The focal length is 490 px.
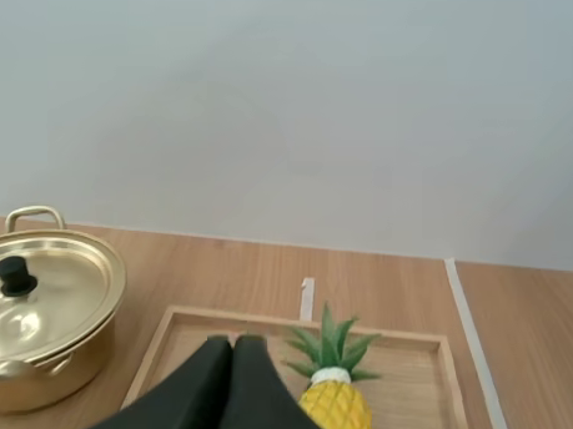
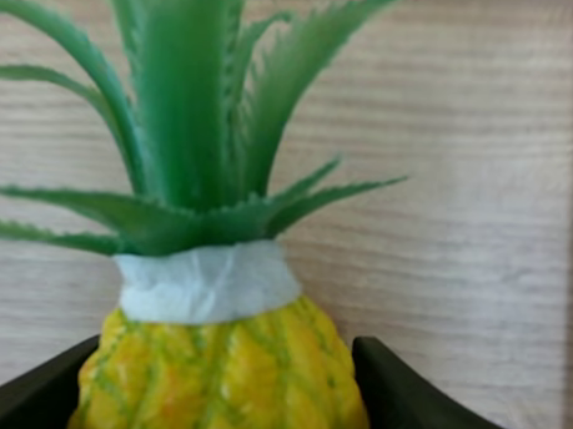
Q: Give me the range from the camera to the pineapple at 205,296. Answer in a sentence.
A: Looking through the camera, the pineapple at 205,296 is about 8.2 cm away.
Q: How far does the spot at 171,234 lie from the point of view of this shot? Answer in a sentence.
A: From the viewpoint of this photo, the spot at 171,234 is 8.2 cm away.
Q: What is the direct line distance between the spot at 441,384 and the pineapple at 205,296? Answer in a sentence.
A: The distance separating the spot at 441,384 and the pineapple at 205,296 is roughly 8.3 cm.
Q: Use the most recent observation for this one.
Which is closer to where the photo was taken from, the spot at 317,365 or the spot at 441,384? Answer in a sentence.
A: Of the spot at 317,365 and the spot at 441,384, the lower depth value goes to the spot at 317,365.
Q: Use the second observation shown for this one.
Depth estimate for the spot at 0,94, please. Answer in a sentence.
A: The distance between the camera and the spot at 0,94 comes out to 14.1 cm.
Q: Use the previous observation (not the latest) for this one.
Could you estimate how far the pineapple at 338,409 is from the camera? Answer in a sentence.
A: The camera sees the pineapple at 338,409 at a depth of 31.8 cm.
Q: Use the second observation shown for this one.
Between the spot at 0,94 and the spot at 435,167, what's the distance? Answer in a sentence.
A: The vector from the spot at 0,94 to the spot at 435,167 has a length of 12.6 cm.
